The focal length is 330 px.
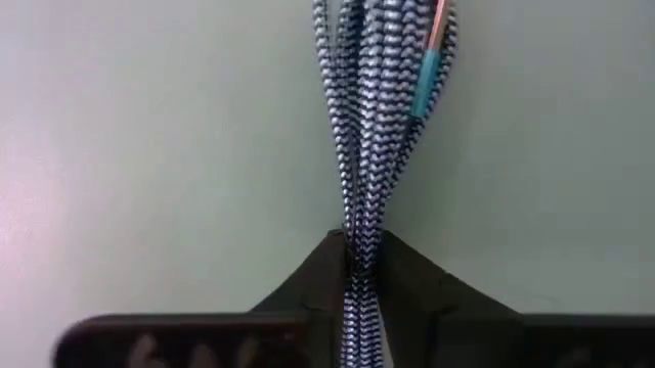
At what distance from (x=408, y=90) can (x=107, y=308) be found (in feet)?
0.41

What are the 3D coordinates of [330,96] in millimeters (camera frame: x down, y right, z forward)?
(-24, 0, 90)

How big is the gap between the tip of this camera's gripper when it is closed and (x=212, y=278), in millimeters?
51

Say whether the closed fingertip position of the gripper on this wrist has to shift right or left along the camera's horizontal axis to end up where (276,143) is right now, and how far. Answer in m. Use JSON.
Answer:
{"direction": "left", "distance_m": 0.025}

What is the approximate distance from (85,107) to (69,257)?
5.3 centimetres

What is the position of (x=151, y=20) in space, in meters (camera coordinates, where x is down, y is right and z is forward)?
(-0.044, -0.047, 0.087)

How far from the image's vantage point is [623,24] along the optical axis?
0.270ft

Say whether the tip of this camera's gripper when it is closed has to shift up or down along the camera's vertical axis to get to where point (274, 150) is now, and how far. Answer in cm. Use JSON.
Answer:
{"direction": "up", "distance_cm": 3.0}

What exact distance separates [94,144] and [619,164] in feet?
0.50

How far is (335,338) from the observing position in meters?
0.06

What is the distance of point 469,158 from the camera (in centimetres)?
9.5

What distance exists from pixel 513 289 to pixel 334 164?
0.07 meters

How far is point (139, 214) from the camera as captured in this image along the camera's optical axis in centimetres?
10.5

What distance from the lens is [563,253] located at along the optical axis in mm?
103

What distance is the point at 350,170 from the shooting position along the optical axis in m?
0.09

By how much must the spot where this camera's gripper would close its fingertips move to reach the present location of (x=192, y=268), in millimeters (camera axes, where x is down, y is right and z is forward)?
(8, -56, 1)

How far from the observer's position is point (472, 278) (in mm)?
107

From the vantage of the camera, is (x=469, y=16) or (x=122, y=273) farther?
(x=122, y=273)

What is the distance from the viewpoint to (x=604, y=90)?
87mm

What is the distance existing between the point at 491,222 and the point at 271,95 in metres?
0.07

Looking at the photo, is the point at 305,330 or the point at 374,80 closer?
the point at 305,330

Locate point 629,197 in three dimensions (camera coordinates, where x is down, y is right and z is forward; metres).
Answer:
(0.003, 0.088, 0.096)

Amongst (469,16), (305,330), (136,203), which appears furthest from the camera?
(136,203)

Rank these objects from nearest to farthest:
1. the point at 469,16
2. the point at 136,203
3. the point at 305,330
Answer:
the point at 305,330 → the point at 469,16 → the point at 136,203

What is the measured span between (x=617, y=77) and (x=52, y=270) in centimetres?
18.3

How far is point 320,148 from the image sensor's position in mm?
95

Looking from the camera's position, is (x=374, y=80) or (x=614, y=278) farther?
(x=614, y=278)
